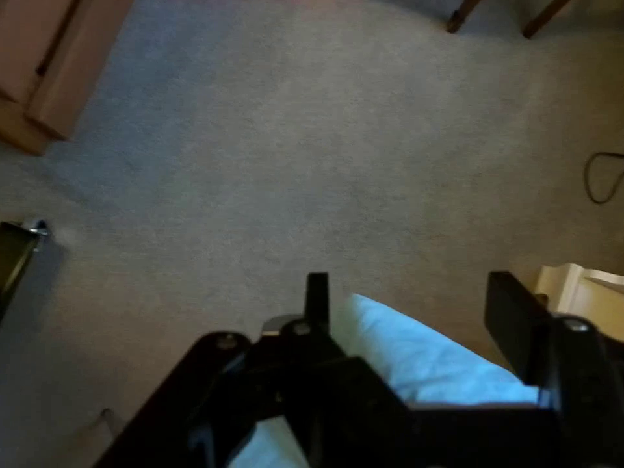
Q1. What's the z-distance of the point at x=236, y=108 from the camera?
[A] 718 mm
[B] 1514 mm
[C] 495 mm
[D] 1043 mm
A1. [D] 1043 mm

Q2. What's the distance from my viewpoint to the point at x=465, y=260?
[A] 1660 mm
[B] 1086 mm
A2. [B] 1086 mm

Q3. If you measured straight from the point at x=44, y=392 to the point at x=224, y=167 with a ruler, what would you get?
[A] 960 mm
[B] 577 mm
A3. [B] 577 mm

Q4. From where this photo was taken, how far away is the point at x=44, y=392?
[A] 1863 mm
[B] 961 mm
A4. [B] 961 mm

Q5. Looking at this photo, what's the depth of the point at x=106, y=321?
[A] 985 mm
[B] 552 mm
[C] 1757 mm
A5. [A] 985 mm

Q6. Looking at this photo, what's the depth of the point at x=312, y=188?
[A] 1052 mm
[B] 1970 mm
[C] 561 mm
[D] 3692 mm
A6. [A] 1052 mm

Q7. What's the depth to the point at x=364, y=173?
[A] 2747 mm
[B] 1711 mm
[C] 1066 mm
A7. [C] 1066 mm

